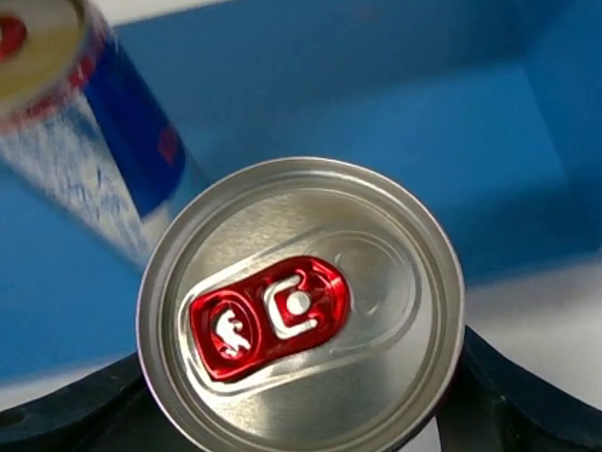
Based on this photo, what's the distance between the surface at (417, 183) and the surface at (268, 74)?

Around 4.0 inches

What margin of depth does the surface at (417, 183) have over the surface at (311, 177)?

Around 6.6 inches

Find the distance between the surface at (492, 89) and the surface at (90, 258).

Around 8.4 inches

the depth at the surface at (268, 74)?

Around 12.0 inches

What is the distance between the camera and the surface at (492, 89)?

Around 11.0 inches

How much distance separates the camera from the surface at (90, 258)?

Around 10.8 inches

